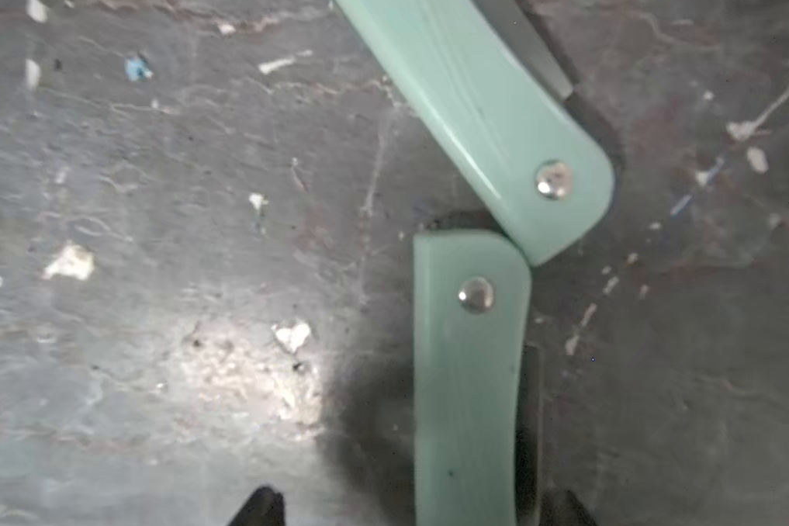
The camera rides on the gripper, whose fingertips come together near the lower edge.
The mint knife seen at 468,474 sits 12 mm from the gripper's fingertips.
